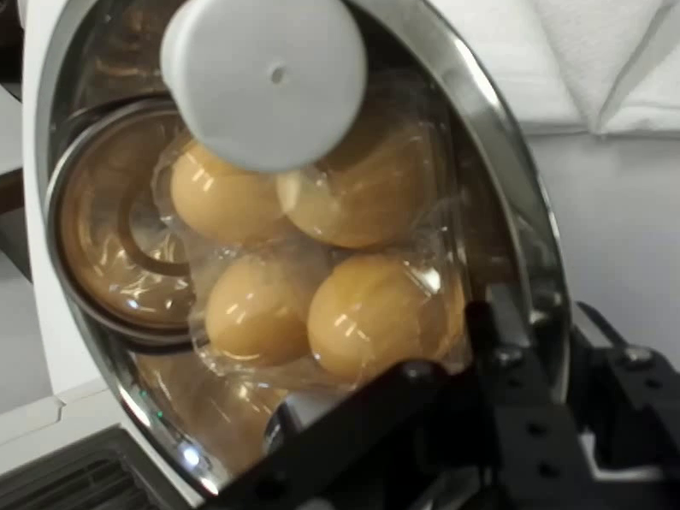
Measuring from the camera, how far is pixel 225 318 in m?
0.210

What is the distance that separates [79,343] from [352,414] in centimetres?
38.8

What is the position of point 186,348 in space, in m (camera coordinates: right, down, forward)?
(-0.057, 0.036, 0.247)

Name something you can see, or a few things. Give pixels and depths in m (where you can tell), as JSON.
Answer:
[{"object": "bowl wall", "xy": [482, 101], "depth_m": 0.141}, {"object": "brown glass-like dish", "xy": [120, 225]}]

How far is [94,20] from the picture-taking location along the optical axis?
7.98 inches

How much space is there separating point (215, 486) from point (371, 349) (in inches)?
3.98

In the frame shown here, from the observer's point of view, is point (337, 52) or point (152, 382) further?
point (152, 382)

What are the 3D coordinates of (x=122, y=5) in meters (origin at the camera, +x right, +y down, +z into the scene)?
(-0.065, -0.075, 0.198)

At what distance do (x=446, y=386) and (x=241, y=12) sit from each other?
0.293 ft

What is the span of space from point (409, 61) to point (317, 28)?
0.089 ft

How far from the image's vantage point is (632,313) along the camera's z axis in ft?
0.674

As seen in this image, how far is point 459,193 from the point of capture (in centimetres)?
17.4

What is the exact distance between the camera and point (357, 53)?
14.7 centimetres

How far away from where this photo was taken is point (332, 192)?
0.174 meters

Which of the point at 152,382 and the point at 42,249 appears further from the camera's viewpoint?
the point at 42,249

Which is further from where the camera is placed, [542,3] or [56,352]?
[56,352]

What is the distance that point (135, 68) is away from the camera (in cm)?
21.8

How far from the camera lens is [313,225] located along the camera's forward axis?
0.605 ft
